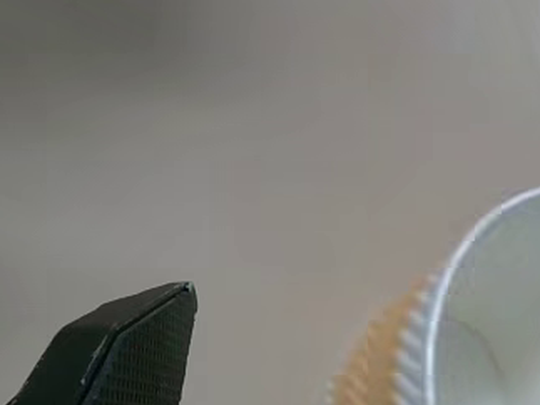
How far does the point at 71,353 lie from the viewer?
0.241 feet

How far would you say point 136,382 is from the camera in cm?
7.8

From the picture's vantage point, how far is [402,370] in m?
0.112

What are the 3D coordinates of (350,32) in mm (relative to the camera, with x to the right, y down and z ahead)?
(26, -54, 216)

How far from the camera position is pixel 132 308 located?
8.5 cm

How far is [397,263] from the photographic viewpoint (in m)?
0.194

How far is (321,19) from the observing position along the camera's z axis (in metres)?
0.215

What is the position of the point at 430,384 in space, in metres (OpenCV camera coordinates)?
(0.026, 0.029, 0.104)

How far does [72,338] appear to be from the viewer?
7.6cm

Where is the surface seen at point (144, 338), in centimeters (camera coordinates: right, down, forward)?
(-1.5, 1.6, 8.1)

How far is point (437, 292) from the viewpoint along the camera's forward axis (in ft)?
0.358

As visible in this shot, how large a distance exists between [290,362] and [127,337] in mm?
106

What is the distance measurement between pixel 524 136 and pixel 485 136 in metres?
0.015

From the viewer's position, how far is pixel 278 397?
0.564 feet
